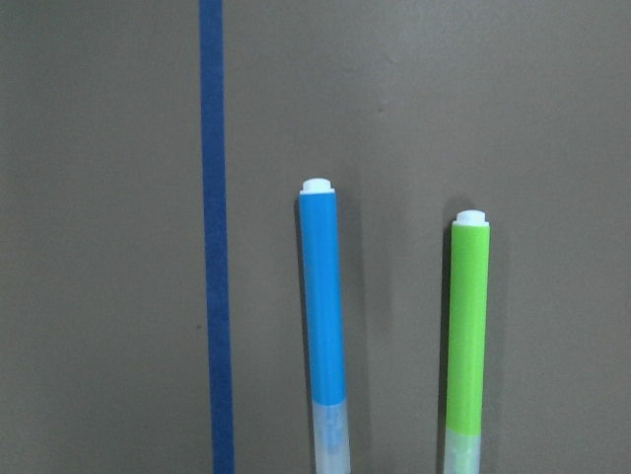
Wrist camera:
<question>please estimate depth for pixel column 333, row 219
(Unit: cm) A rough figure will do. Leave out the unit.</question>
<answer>19</answer>
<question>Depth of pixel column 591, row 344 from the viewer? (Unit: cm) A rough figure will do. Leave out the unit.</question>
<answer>21</answer>
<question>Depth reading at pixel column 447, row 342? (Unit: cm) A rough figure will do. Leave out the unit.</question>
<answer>21</answer>
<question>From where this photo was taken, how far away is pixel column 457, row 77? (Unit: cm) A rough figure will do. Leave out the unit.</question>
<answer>20</answer>
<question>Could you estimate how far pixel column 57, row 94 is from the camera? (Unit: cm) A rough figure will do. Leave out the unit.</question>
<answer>20</answer>
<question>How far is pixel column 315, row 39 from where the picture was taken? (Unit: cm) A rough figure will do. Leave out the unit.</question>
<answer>20</answer>
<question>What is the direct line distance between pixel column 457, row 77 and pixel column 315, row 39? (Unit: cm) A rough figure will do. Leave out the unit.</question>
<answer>6</answer>
